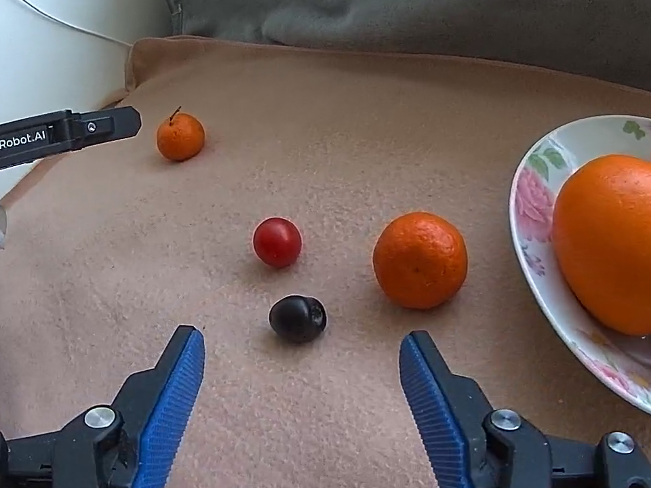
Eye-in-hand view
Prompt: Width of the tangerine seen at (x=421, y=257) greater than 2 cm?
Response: Yes.

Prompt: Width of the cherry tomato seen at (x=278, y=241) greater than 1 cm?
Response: Yes.

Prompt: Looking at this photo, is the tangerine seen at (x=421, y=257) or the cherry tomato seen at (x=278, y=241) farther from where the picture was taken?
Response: The cherry tomato is the farther one.

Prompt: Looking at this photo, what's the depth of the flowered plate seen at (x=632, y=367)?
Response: Roughly 11.1 cm.

